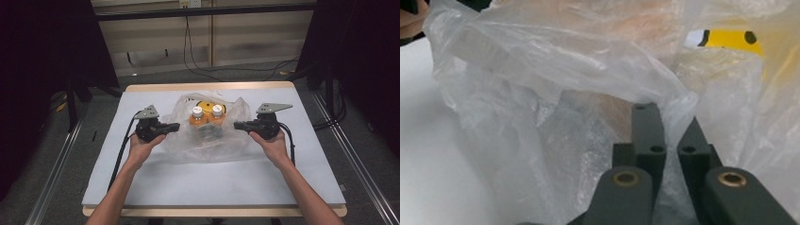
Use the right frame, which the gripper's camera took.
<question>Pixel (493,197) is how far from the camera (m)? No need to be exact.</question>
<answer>About 0.26 meters from the camera.</answer>
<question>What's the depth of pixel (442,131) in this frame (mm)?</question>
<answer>Its depth is about 334 millimeters.</answer>
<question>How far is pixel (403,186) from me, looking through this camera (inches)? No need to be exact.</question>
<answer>Somewhere near 11 inches.</answer>
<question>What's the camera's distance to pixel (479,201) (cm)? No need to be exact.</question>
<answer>About 26 centimeters from the camera.</answer>
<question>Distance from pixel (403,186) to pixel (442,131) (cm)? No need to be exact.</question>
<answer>Around 6 centimeters.</answer>
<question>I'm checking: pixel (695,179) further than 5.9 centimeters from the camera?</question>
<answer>Yep</answer>
